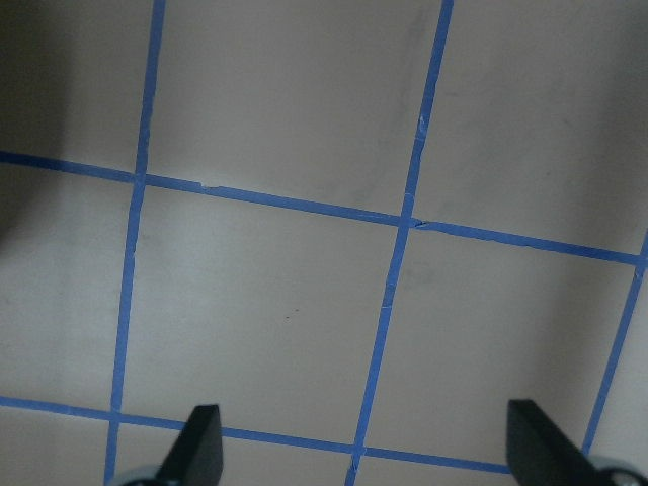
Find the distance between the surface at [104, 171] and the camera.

The camera is separated from the surface at [104, 171] by 17.0 inches.

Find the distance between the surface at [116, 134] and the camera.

The camera is separated from the surface at [116, 134] by 16.8 inches.

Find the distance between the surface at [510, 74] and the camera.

The camera is separated from the surface at [510, 74] by 17.0 inches.

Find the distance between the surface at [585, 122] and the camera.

The camera is separated from the surface at [585, 122] by 17.4 inches.

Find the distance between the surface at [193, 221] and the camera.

The camera is separated from the surface at [193, 221] by 17.5 inches.

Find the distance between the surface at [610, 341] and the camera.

The camera is separated from the surface at [610, 341] by 19.1 inches.

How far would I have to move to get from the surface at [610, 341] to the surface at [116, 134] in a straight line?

distance from the surface at [610, 341] to the surface at [116, 134] is roughly 20.8 inches

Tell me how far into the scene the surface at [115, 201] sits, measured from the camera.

From the viewpoint of this photo, the surface at [115, 201] is 17.2 inches away.

